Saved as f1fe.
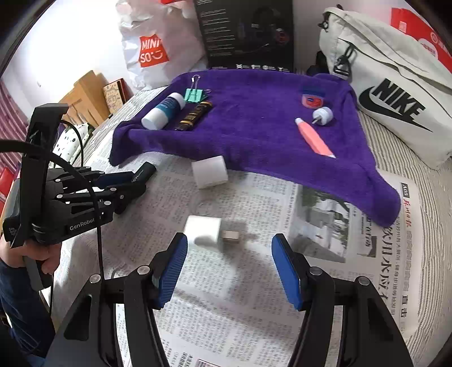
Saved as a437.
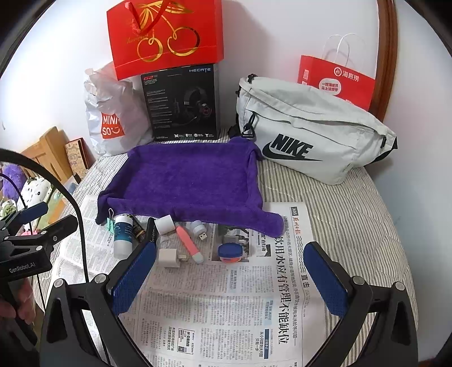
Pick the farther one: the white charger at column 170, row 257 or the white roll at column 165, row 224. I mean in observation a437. white roll
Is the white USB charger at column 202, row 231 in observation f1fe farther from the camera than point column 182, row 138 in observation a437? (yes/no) no
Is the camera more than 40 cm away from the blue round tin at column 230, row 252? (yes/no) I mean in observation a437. no
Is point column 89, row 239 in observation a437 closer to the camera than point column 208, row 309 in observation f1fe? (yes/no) no
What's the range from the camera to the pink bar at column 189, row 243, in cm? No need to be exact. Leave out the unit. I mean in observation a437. 27
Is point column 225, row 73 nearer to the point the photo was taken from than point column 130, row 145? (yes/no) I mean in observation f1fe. no
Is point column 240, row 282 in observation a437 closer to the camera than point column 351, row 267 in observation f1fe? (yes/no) no
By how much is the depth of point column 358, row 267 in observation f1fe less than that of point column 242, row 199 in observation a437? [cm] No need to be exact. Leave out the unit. 23
